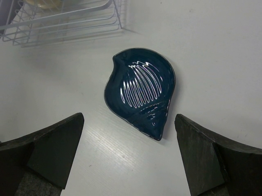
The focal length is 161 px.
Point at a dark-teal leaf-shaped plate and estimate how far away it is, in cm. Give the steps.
Position in the image: (141, 92)
Endpoints: (130, 124), (149, 49)
Size in the image = √((149 − 130)² + (124 − 49)²) = 77 px
Physical size ≈ 16.9 cm
Depth = focal length × physical size ÷ size in the image = 161 × 16.9 ÷ 77 = 35.3 cm
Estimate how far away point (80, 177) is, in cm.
36.1
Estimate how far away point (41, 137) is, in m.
0.087
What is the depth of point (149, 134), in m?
0.315
